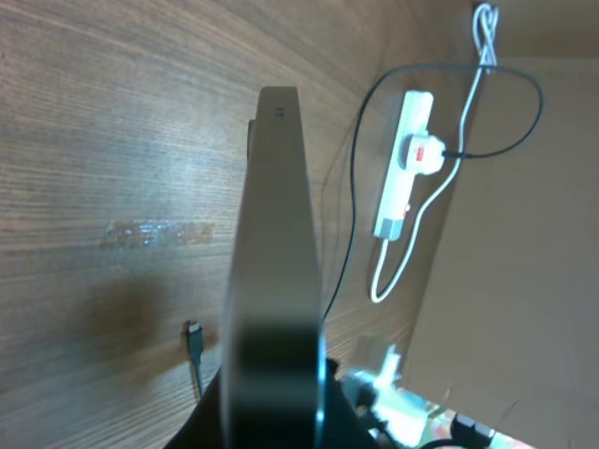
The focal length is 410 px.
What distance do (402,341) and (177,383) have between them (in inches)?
27.03

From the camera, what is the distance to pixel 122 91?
21.0cm

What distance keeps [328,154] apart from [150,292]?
0.757ft

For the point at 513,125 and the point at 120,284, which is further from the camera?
the point at 513,125

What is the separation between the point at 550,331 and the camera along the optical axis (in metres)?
0.826

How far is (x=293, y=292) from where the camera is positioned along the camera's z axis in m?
0.065

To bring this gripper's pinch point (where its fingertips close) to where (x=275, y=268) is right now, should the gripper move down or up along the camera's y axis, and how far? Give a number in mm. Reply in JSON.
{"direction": "up", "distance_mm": 26}

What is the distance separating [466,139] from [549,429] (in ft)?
2.016

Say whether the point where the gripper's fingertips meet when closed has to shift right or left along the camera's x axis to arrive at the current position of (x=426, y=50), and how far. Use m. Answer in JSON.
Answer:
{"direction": "right", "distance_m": 0.180}

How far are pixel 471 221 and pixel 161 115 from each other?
799mm

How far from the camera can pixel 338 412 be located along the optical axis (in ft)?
0.209

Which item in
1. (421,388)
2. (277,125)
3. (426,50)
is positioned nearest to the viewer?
(277,125)

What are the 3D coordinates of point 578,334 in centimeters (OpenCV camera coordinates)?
(53.3, 21.2, 80.4)

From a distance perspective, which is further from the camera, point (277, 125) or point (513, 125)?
point (513, 125)

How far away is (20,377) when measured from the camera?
20.2 cm

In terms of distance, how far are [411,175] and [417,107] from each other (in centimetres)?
8.9

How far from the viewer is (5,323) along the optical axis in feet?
0.619

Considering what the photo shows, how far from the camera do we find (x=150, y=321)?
269 mm

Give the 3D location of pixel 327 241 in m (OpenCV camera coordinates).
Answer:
(0.031, 0.019, 0.465)

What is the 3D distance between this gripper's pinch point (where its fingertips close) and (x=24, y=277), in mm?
162

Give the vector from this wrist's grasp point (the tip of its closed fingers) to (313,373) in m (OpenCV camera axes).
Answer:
(0.009, -0.012, -0.036)

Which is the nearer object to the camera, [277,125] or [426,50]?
[277,125]

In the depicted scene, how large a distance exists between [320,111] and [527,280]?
26.58 inches

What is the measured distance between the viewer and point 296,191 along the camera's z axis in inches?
3.35

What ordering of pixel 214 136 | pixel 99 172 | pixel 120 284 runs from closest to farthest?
pixel 99 172 → pixel 120 284 → pixel 214 136

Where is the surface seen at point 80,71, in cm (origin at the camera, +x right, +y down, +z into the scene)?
(-10.7, -7.5, 18.9)

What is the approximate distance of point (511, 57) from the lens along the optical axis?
84.3cm
